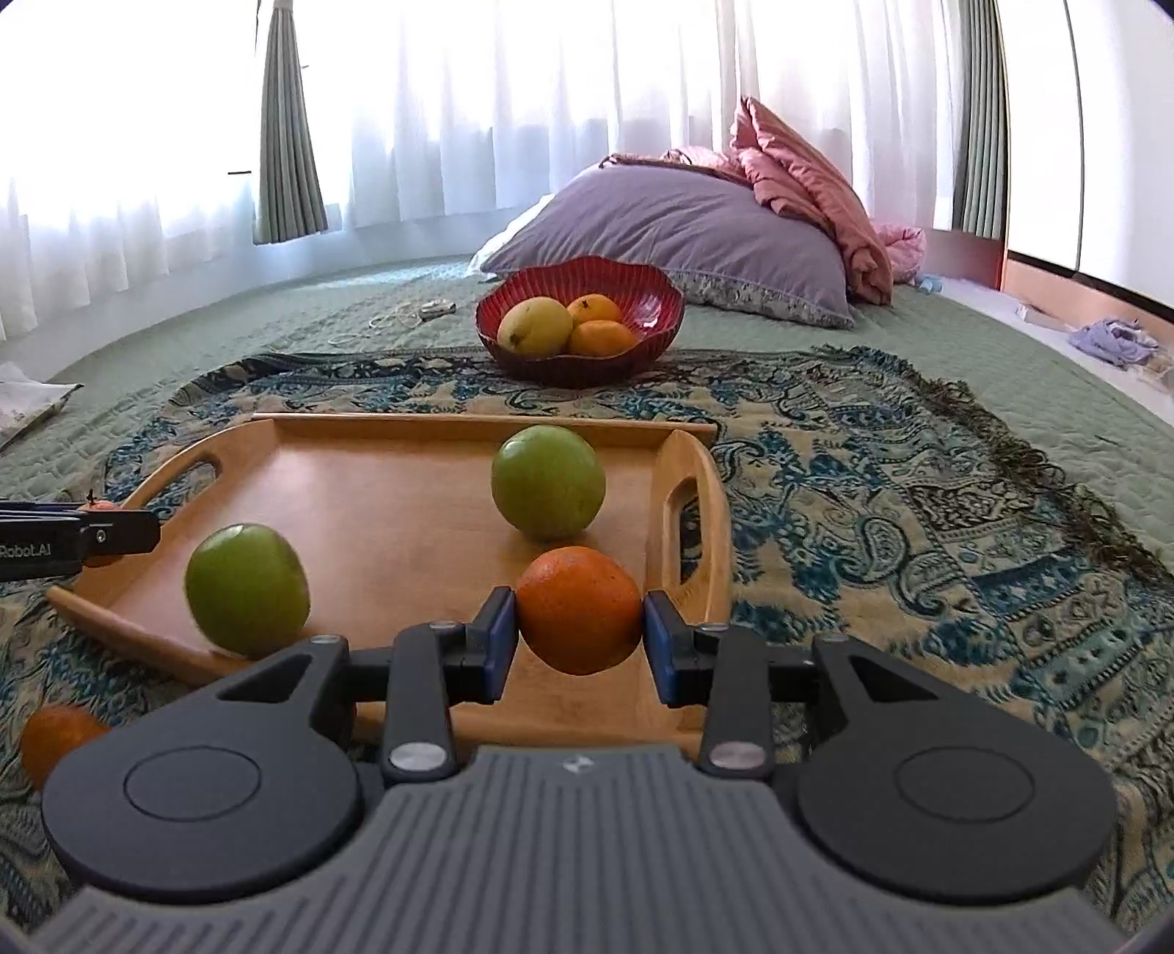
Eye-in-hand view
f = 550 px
Q: Which lies at a shorter distance from the camera: the patterned blanket at (894,518) or the red bowl at (646,296)?
A: The patterned blanket.
Q: How far off is the yellow fruit at (536,329) from whoever took this picture in centimeters?
A: 50.0 cm.
Q: Does a 13 cm opening suffice to grasp the yellow fruit at (536,329) across its width?
A: Yes.
Q: At what distance from the camera does the small orange at (580,610) appear in centimeters?
A: 12.0 cm.
